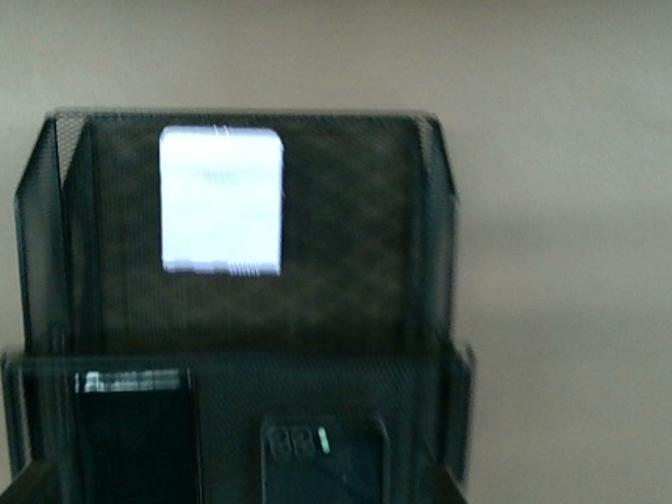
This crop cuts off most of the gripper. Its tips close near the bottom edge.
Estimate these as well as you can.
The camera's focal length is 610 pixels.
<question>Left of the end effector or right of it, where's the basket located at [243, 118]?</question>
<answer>left</answer>
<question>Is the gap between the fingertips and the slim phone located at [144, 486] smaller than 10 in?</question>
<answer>yes</answer>
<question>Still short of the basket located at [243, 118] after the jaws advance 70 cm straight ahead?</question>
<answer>no</answer>
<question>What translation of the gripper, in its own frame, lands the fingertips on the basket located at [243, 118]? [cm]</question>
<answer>2 cm to the left; 13 cm up; 30 cm forward</answer>
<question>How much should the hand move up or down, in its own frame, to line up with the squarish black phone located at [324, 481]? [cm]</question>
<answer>9 cm down</answer>
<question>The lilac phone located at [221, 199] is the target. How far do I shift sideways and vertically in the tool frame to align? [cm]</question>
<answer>3 cm to the left; 7 cm up</answer>
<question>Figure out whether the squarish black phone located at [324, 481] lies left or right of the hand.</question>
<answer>right</answer>
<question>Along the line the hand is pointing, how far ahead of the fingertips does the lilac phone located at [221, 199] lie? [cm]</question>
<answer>about 23 cm</answer>
